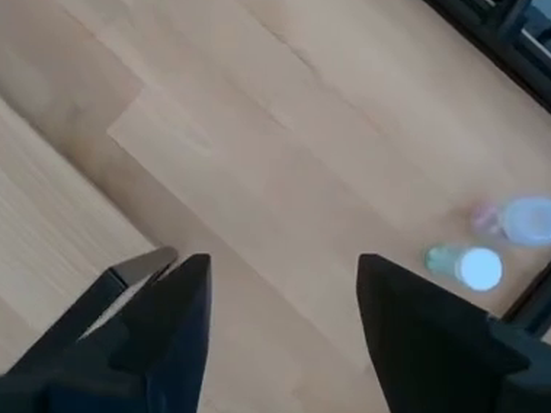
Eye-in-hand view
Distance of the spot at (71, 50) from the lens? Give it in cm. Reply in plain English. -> The spot at (71, 50) is at a depth of 34.0 centimeters.
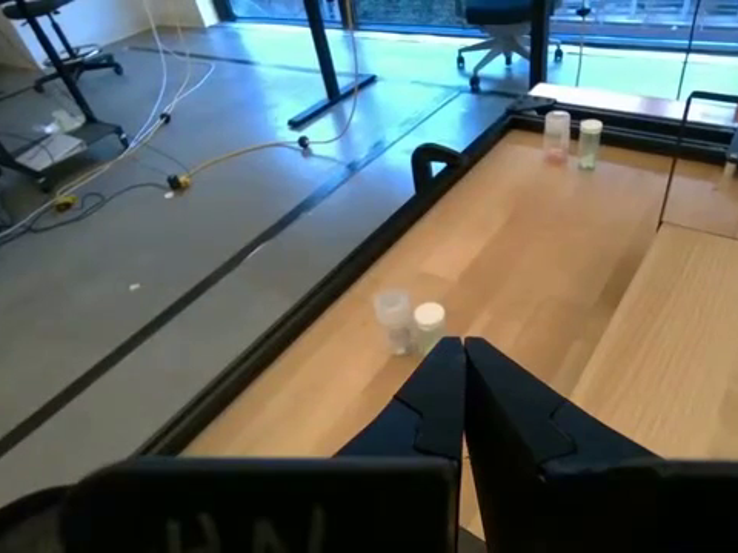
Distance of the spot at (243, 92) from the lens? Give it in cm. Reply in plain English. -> The spot at (243, 92) is at a depth of 364.1 centimeters.
